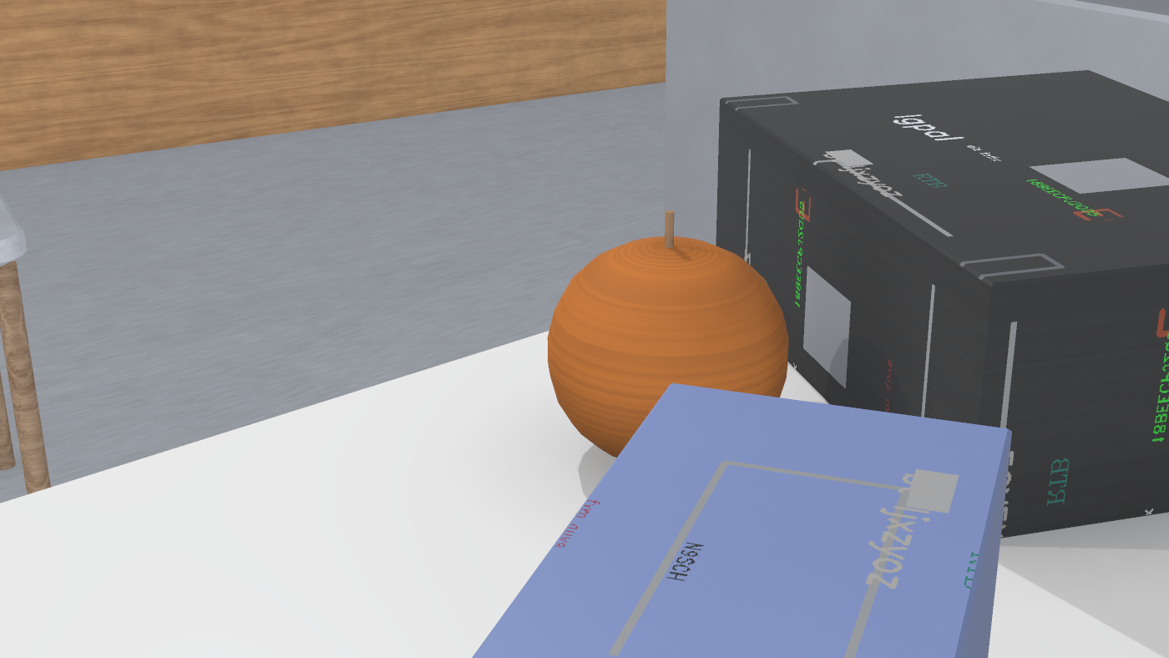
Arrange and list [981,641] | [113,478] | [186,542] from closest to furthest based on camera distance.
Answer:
[981,641]
[186,542]
[113,478]

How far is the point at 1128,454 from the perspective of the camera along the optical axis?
0.411 meters

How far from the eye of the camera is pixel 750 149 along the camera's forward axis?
1.737 feet

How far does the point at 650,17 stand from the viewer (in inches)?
168.43

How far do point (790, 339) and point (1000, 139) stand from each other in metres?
0.092

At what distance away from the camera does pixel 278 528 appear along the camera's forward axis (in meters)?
0.419

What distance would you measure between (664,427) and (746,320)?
0.124m

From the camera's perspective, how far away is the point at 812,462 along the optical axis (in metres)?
0.288

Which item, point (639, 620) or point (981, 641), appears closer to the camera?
point (639, 620)

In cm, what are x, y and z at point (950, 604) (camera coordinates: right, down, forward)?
(5.7, 4.3, 24.3)

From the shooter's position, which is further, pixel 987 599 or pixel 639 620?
pixel 987 599

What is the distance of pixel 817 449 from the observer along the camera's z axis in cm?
29.3

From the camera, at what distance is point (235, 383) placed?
250.2cm

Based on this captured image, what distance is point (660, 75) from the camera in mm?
4353

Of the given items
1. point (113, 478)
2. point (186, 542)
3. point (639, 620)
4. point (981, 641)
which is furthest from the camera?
point (113, 478)

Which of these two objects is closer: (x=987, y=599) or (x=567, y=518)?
(x=987, y=599)

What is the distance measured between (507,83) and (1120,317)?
381.8cm

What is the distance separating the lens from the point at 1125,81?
3.676 feet

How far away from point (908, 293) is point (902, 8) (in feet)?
2.910

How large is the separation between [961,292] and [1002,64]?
85.6 centimetres

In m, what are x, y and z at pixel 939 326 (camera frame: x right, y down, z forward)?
(0.093, -0.001, 0.409)

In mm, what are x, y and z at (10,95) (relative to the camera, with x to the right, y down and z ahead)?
(-1305, -531, 3567)

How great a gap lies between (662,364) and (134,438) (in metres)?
2.034
